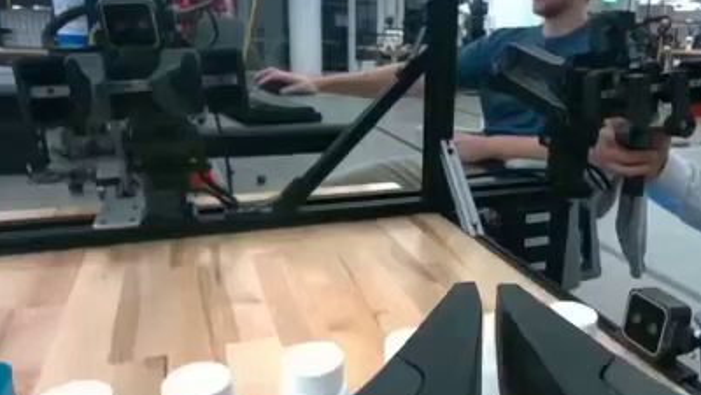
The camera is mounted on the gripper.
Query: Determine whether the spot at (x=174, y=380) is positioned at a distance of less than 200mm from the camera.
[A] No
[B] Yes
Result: A
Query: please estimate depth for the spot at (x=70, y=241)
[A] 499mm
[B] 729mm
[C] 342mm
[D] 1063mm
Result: B
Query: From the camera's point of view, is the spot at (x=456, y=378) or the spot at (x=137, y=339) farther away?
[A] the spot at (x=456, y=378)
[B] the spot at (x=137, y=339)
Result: B
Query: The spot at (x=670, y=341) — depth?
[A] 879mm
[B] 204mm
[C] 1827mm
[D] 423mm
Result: D
